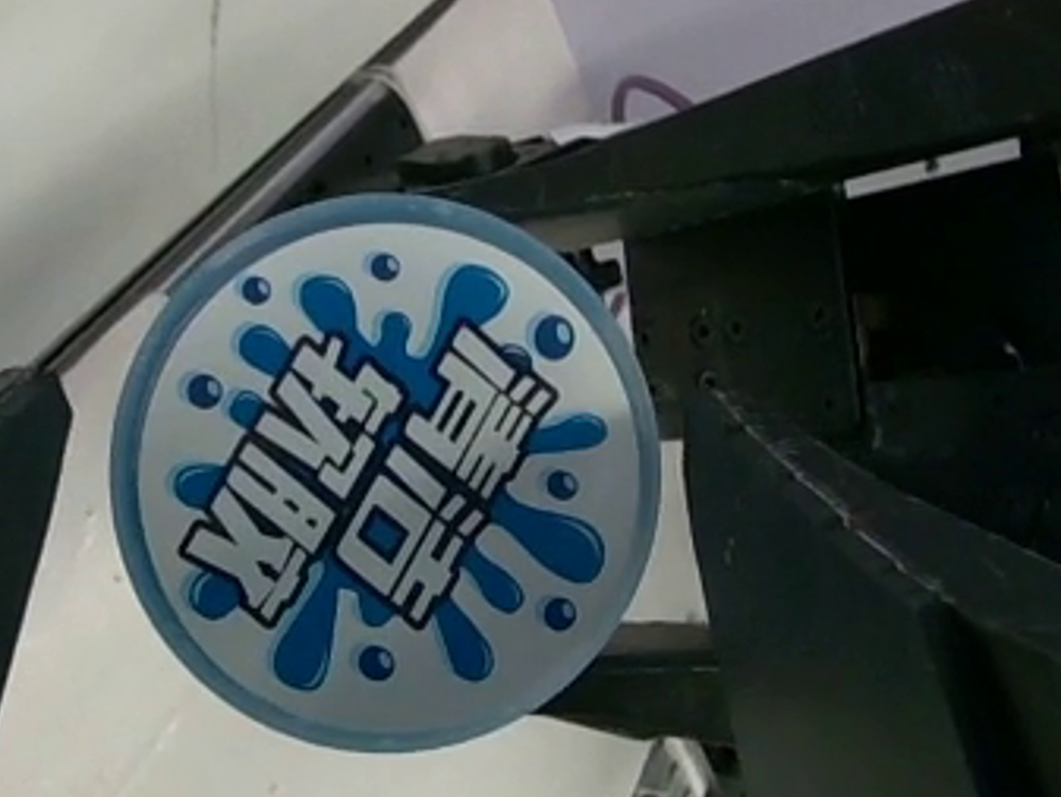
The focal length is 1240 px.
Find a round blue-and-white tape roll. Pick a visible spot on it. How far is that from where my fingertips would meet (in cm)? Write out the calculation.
Where the fingertips would meet: pixel (365, 405), depth ≈ 14.9 cm
Round blue-and-white tape roll: pixel (385, 474), depth ≈ 14.4 cm
Forward = object depth - fingertip depth = 14.4 - 14.9 = -0.5 cm
Right of the fingertips ≈ 0.3 cm
Down from the fingertips ≈ 0.7 cm
Distance = sqrt(forward^2 + right^2 + down^2) = sqrt((-0.5)^2 + 0.3^2 + 0.7^2) = 0.9 cm
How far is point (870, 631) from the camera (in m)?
0.09
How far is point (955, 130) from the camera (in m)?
0.17
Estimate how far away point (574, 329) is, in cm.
14.5
